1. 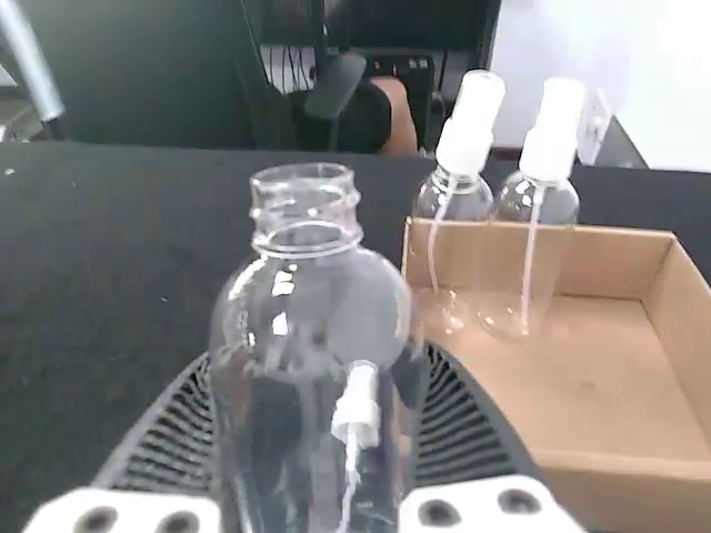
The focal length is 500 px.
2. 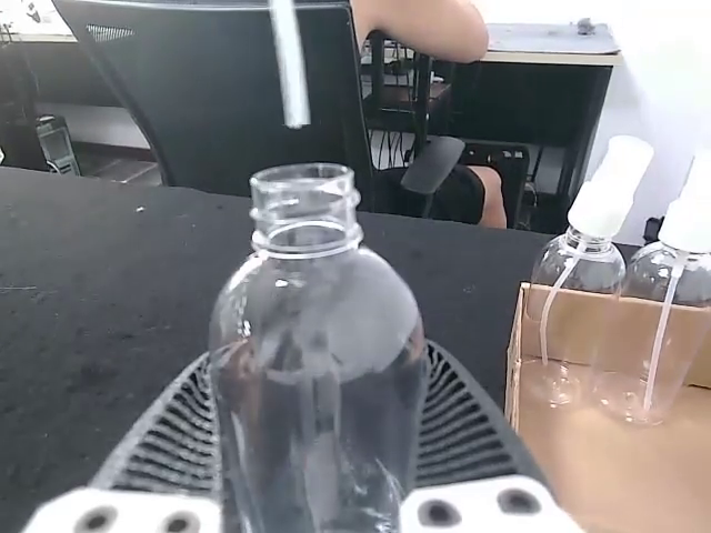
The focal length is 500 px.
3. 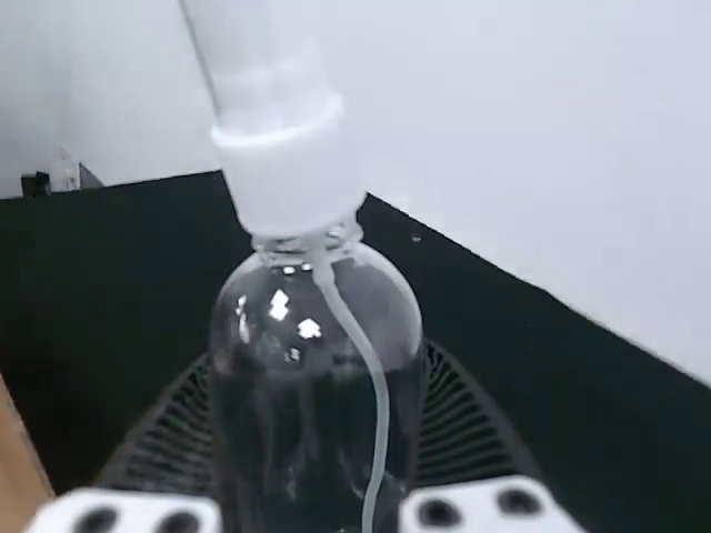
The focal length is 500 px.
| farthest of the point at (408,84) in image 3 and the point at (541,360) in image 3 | The point at (408,84) in image 3 |
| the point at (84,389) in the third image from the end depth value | 11 inches |
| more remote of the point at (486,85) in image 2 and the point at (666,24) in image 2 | The point at (486,85) in image 2 |
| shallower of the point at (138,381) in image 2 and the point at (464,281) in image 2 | The point at (138,381) in image 2 |
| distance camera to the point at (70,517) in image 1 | 4 inches |
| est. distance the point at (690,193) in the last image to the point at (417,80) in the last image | 9 inches |
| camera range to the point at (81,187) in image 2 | 20 inches |
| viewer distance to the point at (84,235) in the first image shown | 14 inches |
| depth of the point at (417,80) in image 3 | 17 inches |
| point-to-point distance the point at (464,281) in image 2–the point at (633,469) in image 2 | 6 inches |
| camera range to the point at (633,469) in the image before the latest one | 9 inches |
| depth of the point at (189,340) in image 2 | 13 inches |
